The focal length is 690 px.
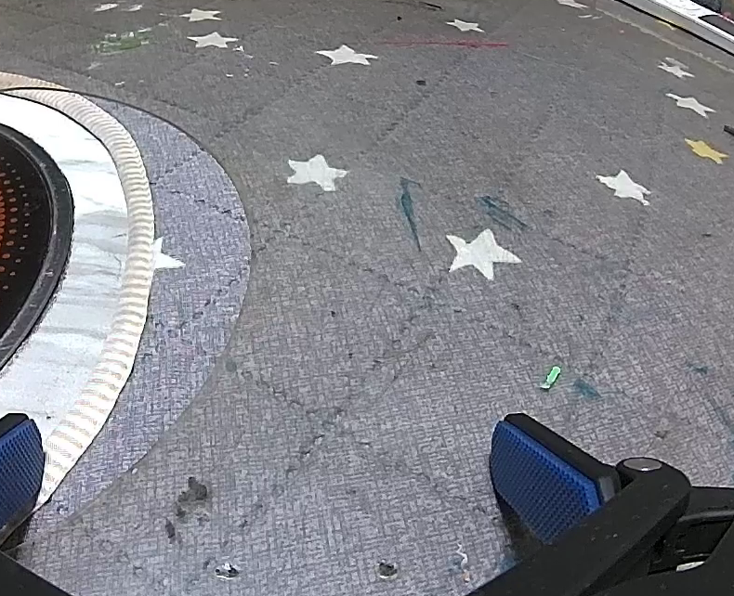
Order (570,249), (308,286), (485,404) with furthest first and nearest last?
(570,249), (308,286), (485,404)

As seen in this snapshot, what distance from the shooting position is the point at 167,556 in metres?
0.13

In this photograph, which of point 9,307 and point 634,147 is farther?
point 634,147

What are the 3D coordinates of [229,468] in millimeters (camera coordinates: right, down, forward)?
(-30, 38, 150)

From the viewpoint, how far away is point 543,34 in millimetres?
409

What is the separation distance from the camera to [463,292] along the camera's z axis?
20.6cm

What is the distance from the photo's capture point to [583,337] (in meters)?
0.20

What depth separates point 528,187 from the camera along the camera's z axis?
25.8 cm

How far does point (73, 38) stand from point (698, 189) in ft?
1.06

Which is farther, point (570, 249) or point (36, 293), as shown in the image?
point (570, 249)

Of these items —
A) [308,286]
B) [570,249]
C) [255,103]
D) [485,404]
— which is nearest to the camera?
[485,404]

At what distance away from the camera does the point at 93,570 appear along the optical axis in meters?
0.12

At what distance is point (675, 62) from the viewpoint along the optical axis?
404 millimetres

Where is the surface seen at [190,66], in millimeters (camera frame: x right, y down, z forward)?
(-84, -112, 316)

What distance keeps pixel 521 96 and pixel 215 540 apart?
26.3 centimetres

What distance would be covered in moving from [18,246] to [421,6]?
1.029 feet

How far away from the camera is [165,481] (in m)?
0.14

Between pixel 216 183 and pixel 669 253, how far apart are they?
16.4 centimetres

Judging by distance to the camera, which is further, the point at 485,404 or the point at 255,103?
the point at 255,103

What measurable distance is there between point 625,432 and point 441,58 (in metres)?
0.24

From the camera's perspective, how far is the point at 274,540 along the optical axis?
0.14 meters

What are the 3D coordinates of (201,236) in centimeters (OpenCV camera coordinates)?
(-5.2, -1.9, 21.5)

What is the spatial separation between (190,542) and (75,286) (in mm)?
94
